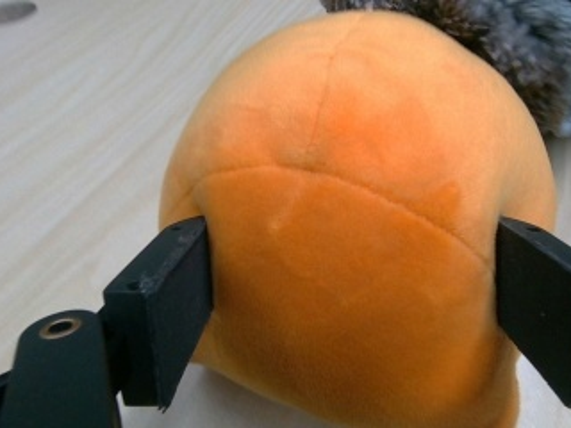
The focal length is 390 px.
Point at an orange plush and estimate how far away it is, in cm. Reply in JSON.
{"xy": [359, 156], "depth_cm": 8.0}
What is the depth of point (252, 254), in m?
0.08
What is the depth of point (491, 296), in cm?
8.6
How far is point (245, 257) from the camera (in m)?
0.09
